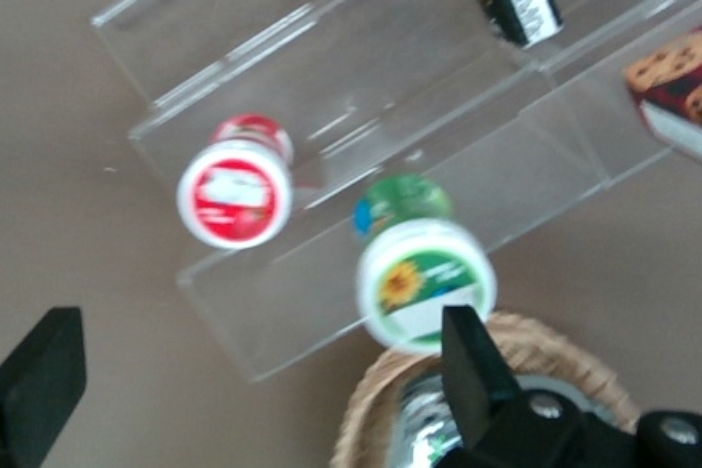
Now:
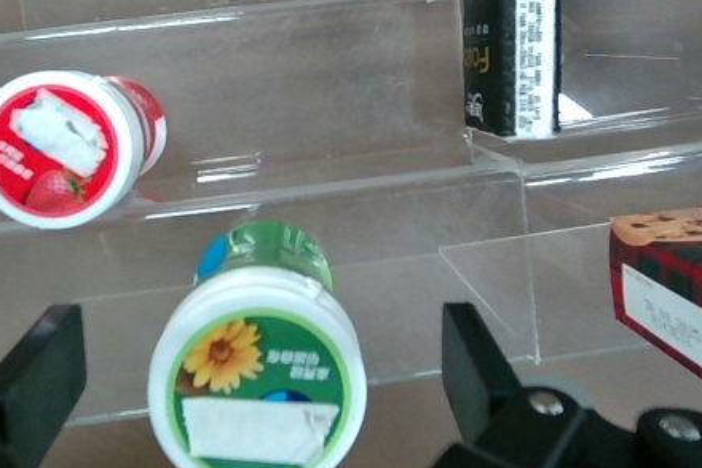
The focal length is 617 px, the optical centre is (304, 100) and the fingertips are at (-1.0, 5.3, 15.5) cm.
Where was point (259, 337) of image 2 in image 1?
[415, 266]
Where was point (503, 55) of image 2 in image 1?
out of view
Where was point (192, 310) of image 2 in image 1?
[369, 266]
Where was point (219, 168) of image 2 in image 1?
[335, 141]
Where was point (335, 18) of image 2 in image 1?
[367, 1]
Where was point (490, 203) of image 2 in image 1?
[532, 96]
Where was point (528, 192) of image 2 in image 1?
[556, 76]
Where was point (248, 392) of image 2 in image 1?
[422, 296]
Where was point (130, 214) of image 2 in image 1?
[296, 210]
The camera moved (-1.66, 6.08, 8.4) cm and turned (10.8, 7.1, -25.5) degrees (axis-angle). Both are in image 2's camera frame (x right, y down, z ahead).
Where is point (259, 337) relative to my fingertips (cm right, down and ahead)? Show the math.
Match in image 1: (415, 266)
Lens distortion: small
With the camera's turn undone = (415, 266) rotated by (-10.8, -7.1, 25.5) degrees = (231, 411)
Parallax in y = 411 - 337 = 74 px
Pixels from centre = 411 - 100 = 311 px
Depth = (focal length × move down - pixels from centre × move ahead) / parallax = (617 × 6.08 - 311 × 8.4) / 74 = (3751.36 - 2612.4) / 74 = 1138.96 / 74 = 15.4 cm
Right of the camera = (x - centre x) × depth / focal length = (259 - 304) × 15.4 / 617 = -1.1 cm
Down from the camera = (y - centre y) × depth / focal length = (337 - 100) × 15.4 / 617 = 5.9 cm
Offset = (right, down, depth) - fingertips = (-1.1, 5.9, 15.4) - (-1.0, 5.3, 15.5) = (-0.1, 0.6, -0.1) cm
Between the fingers? yes
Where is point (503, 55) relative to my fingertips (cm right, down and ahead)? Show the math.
Match in image 1: out of view, so can't triangulate
Depth ≈ 24.6 cm
Right of the camera = (x - centre x) × depth / focal length = (503 - 304) × 24.6 / 617 = 7.9 cm
Down from the camera = (y - centre y) × depth / focal length = (55 - 100) × 24.6 / 617 = -1.8 cm
Offset = (right, down, depth) - fingertips = (7.9, -1.8, 24.6) - (-1.0, 5.3, 15.5) = (8.9, -7.1, 9.1) cm
Between the fingers? no
